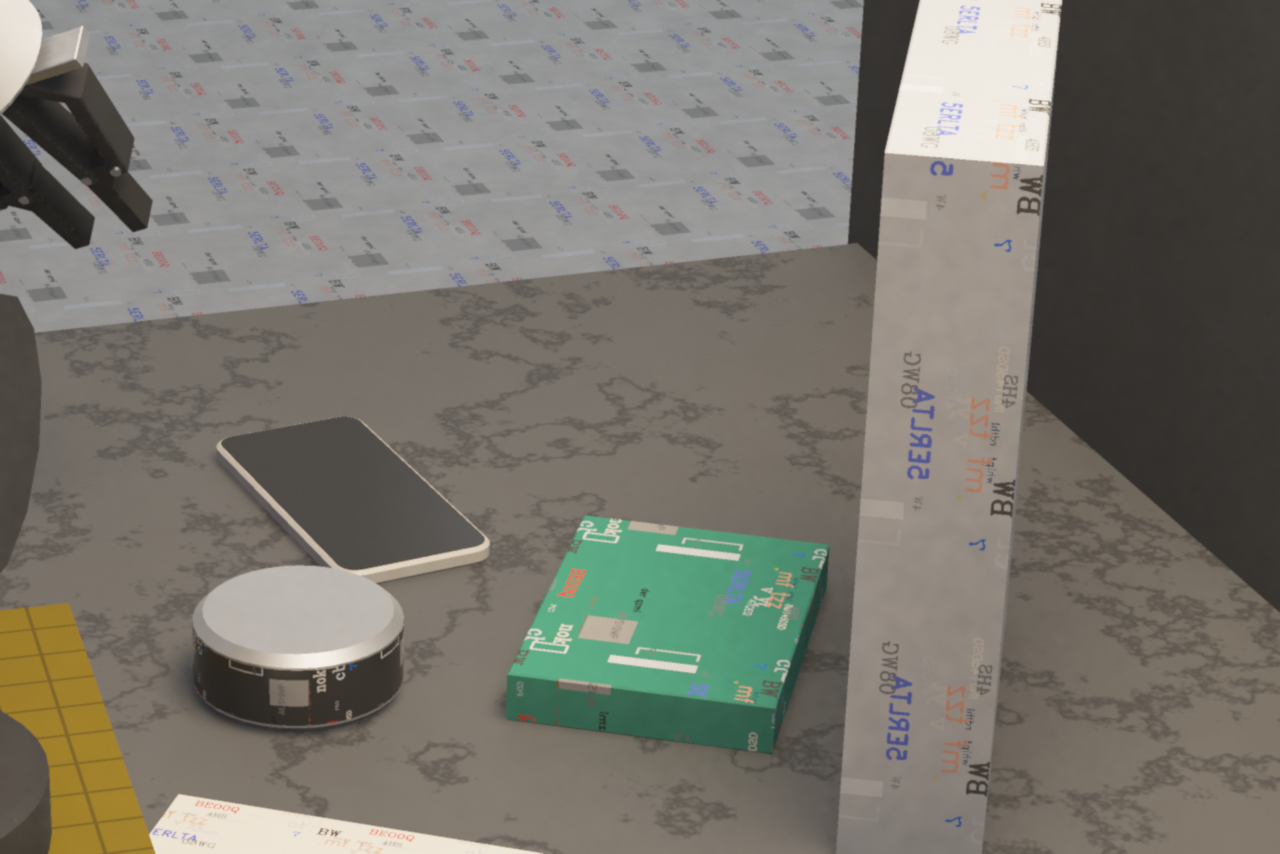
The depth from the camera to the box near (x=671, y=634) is 1.43 meters.
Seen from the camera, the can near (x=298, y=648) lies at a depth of 1.38 meters.
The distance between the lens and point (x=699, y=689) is 1.38 meters.
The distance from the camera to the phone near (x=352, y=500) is 1.56 meters.
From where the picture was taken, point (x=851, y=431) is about 1.67 meters away.
